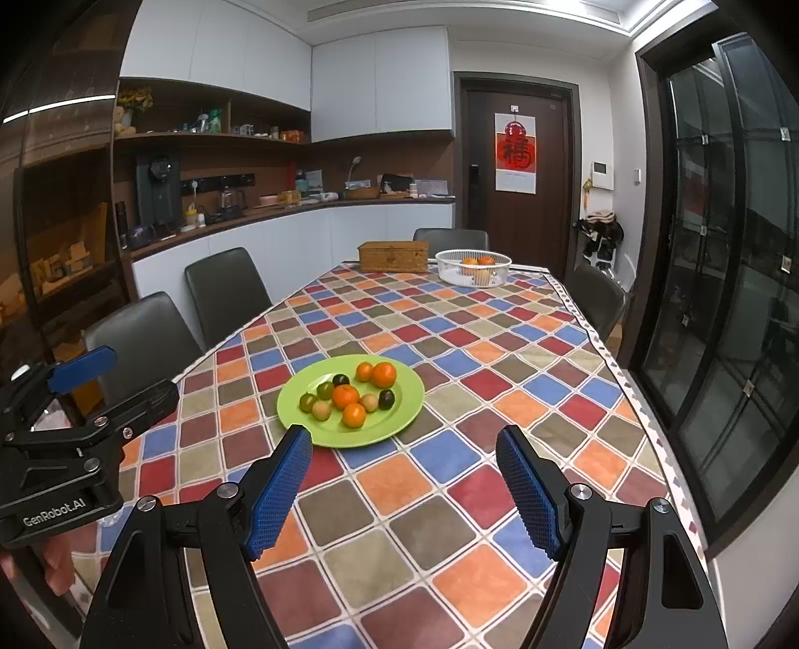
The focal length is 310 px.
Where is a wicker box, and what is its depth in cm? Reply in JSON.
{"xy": [393, 256], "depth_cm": 109.2}
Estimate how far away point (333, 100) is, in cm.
165.0
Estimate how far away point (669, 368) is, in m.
1.30
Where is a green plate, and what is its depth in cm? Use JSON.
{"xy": [397, 417], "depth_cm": 40.9}
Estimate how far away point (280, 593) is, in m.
0.20
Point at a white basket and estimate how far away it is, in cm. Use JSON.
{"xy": [450, 273], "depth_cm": 96.2}
